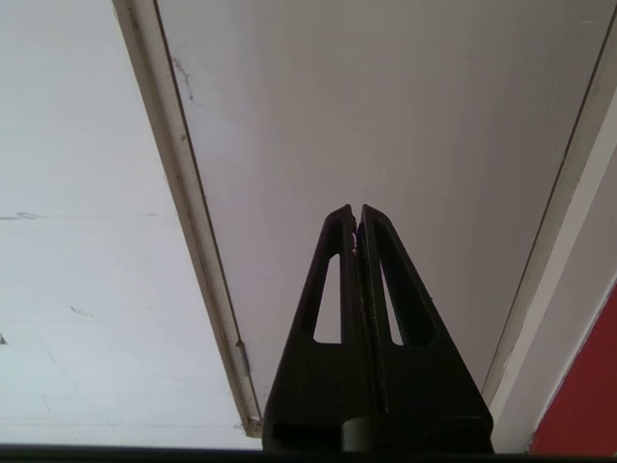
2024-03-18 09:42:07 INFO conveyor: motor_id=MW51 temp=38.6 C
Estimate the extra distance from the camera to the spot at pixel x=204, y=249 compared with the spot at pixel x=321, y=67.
It's 0.177 m deeper.
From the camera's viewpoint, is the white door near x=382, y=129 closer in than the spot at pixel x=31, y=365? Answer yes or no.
yes
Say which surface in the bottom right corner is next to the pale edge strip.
A red surface
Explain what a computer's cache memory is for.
Cache memory keeps frequently used data close to the processor so it can be reached quickly.
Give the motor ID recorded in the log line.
The motor ID is MW51.
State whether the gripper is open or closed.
The gripper is closed.
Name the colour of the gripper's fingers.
The gripper's fingers are black.
